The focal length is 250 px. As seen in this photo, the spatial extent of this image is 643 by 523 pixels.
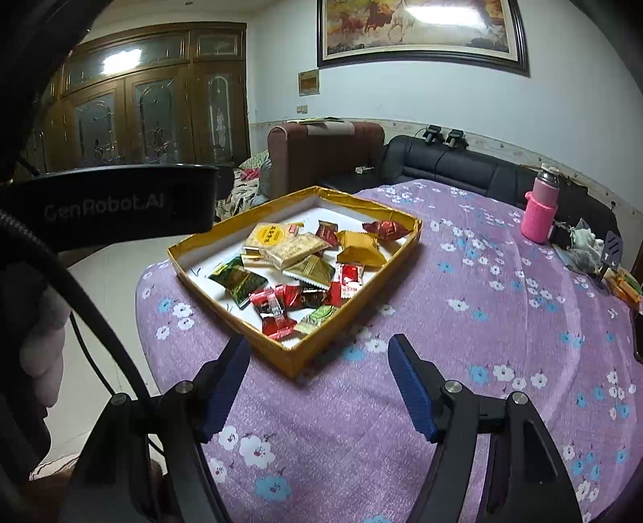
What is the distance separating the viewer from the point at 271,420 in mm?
156

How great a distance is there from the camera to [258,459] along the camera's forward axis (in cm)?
12.9

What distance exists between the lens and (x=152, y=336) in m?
0.217

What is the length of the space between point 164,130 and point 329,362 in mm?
3077

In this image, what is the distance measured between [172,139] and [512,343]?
3.203 meters

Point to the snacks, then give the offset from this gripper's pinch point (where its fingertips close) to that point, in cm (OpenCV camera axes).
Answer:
(306, 266), offset (-1.5, -4.4, 14.6)

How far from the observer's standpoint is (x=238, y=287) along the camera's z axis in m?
0.259

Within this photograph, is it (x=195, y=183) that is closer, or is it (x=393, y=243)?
(x=195, y=183)

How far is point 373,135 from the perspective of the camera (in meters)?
1.650

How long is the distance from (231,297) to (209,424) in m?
0.214

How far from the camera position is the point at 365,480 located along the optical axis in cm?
11.8

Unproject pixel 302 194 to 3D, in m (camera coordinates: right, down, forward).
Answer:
(-0.031, -0.144, 0.445)

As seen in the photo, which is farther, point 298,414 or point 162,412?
point 298,414

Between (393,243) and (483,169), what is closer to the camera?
(393,243)

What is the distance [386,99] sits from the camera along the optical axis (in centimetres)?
158.2

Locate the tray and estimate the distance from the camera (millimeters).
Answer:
[295,362], 183 millimeters

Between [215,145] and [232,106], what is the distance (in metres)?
0.577

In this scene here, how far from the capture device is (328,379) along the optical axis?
0.191 meters

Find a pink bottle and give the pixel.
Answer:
(541, 211)

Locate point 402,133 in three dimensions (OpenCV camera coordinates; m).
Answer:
(0.659, -1.085, 1.644)
